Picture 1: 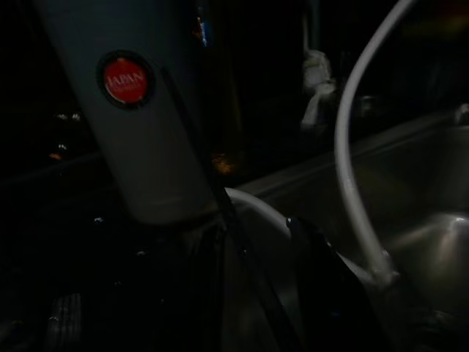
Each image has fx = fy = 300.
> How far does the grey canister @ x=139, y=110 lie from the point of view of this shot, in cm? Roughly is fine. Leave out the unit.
27
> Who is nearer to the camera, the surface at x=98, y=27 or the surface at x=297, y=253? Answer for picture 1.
surface at x=297, y=253
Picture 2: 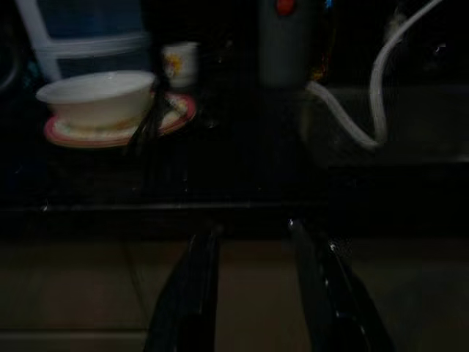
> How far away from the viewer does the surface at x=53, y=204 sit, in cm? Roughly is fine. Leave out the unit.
28
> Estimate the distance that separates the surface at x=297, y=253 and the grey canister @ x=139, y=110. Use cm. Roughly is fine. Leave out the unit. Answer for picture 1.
22
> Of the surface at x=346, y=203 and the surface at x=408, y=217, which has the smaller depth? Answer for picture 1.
surface at x=346, y=203
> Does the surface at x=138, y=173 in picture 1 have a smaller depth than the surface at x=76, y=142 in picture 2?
yes
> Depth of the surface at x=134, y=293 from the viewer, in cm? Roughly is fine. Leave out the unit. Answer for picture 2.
37
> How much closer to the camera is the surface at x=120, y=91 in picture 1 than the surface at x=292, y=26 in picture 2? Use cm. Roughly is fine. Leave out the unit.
34
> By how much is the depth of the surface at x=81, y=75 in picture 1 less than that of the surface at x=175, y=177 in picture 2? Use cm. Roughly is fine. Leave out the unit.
7
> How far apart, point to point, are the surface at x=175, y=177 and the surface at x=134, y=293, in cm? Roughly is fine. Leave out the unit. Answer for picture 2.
17
